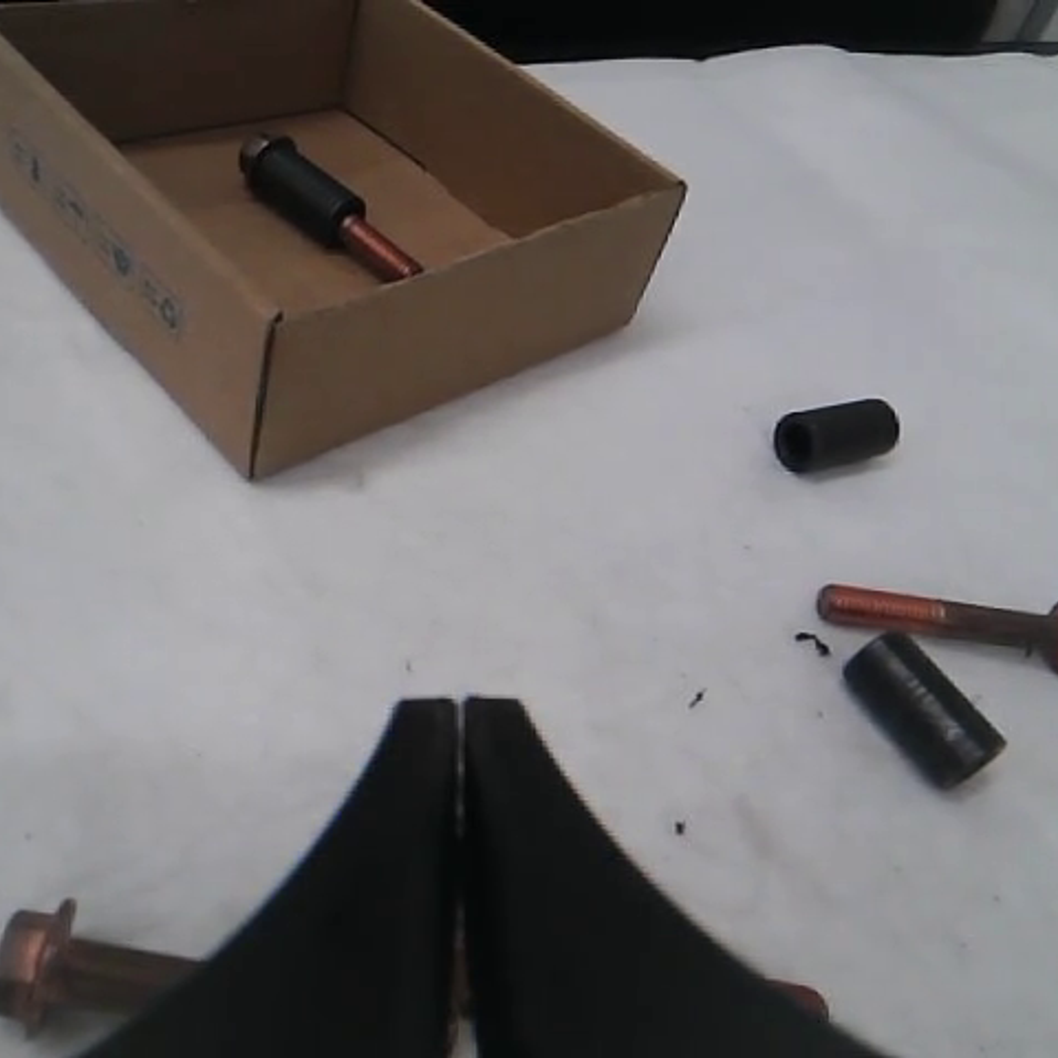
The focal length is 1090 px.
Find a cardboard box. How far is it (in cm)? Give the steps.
Location: (106, 111)
Edge pixels: (29, 238), (664, 238)
Size in pixels = 664 - 29 = 635 px
Physical size ≈ 18.0 cm
Depth = focal length * physical size / size in pixels = 1090 * 18.0 / 635 = 30.9 cm
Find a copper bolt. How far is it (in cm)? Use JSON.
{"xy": [47, 968], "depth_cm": 16.3}
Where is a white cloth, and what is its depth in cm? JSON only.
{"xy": [58, 660], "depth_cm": 21.5}
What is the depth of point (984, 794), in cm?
24.6
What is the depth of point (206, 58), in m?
0.350
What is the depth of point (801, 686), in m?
0.257
